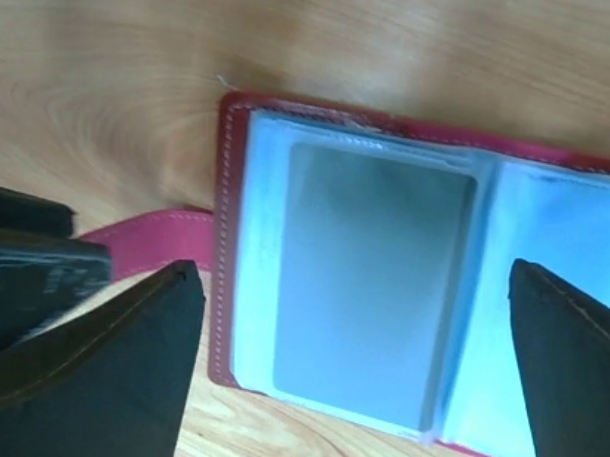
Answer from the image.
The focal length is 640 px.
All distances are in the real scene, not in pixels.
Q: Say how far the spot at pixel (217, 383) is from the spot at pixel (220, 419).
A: Estimated: 18 mm.
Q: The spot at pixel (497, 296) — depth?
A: 178 mm.
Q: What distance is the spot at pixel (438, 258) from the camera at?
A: I'd say 179 mm.
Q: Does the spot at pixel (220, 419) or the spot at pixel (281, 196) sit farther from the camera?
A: That would be the spot at pixel (220, 419).
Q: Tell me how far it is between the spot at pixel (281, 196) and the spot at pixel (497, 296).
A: They're about 69 mm apart.
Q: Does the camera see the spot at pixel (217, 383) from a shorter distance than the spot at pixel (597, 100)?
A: no
